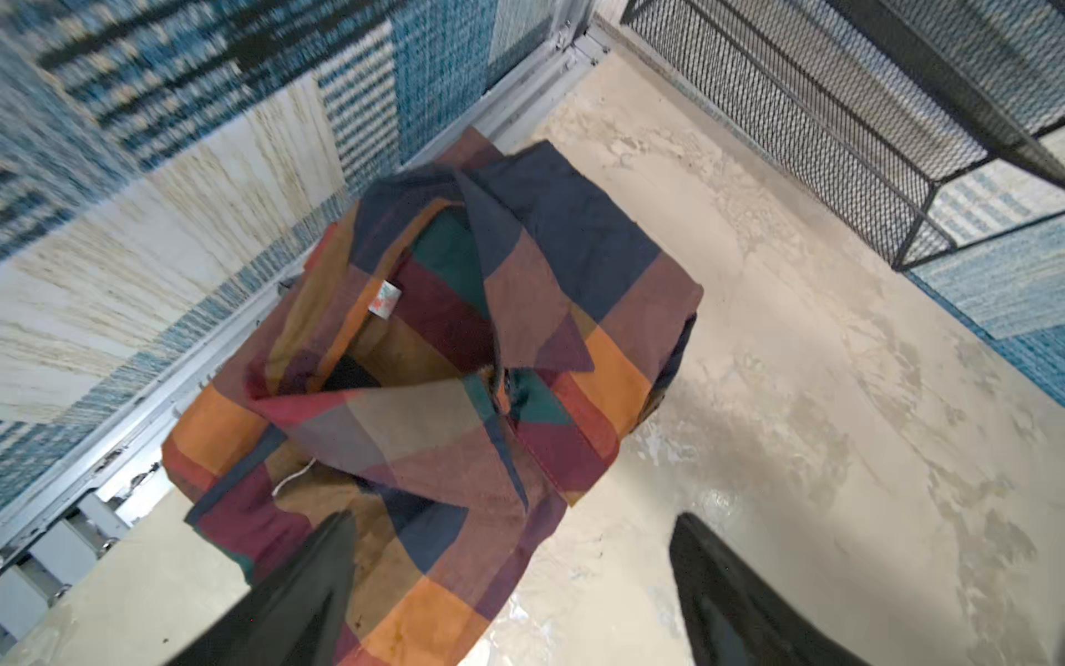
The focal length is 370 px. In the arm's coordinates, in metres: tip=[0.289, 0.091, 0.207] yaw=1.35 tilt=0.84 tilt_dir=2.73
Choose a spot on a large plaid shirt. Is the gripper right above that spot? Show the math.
Large plaid shirt: at (460, 410)
Spot straight below the gripper: (467, 506)
Gap right in the image: about -0.007 m
Gap up in the image: about 0.039 m
Image right, in the arm's axes = (cos(yaw), sin(yaw)) = (cos(1.35), sin(1.35)) = (0.219, 0.976)
Image up, in the arm's axes = (-sin(yaw), cos(yaw)) = (-0.976, 0.219)
Move = gap right * image right + gap up * image up = -0.007 * (0.219, 0.976) + 0.039 * (-0.976, 0.219) = (-0.040, 0.002) m
Target = tip + move = (0.289, 0.091) + (-0.040, 0.002) = (0.249, 0.093) m
Distance to move = sqrt((-0.040)^2 + 0.002^2) = 0.040 m
Lined up (within 0.02 m)? 0.040 >= 0.02, so no
